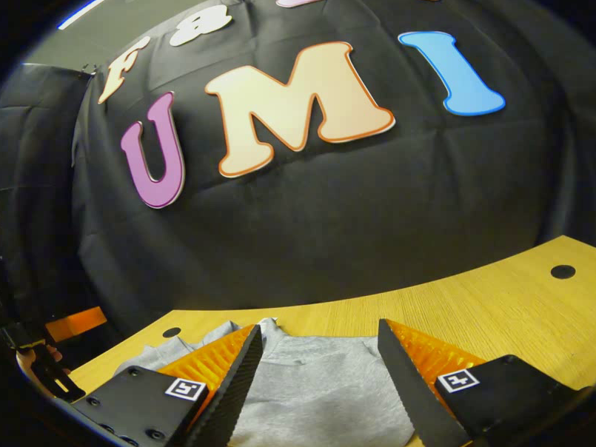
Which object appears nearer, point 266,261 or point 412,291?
point 412,291

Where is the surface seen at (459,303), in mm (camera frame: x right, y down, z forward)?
(277, 159, 322)

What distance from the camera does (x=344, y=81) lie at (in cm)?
42.4

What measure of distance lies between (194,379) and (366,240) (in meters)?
0.443

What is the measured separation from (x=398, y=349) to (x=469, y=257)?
0.458 metres

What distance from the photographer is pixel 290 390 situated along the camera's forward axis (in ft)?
0.790

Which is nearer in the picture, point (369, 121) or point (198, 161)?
point (369, 121)

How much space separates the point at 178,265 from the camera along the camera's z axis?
0.608 m

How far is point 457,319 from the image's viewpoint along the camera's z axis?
0.920 ft

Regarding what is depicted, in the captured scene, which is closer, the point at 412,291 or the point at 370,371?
the point at 370,371

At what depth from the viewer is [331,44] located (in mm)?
413

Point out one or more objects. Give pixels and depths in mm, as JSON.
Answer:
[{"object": "grey garment", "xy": [316, 395], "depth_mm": 221}, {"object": "wooden bench", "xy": [509, 305], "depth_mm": 241}]

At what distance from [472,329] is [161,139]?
805 millimetres

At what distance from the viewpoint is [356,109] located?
430 millimetres

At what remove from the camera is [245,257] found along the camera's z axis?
0.551 meters

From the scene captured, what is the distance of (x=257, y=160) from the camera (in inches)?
19.37

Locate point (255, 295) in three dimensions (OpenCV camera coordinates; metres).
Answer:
(-0.109, 0.206, 0.572)

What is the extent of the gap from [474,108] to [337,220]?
436 millimetres
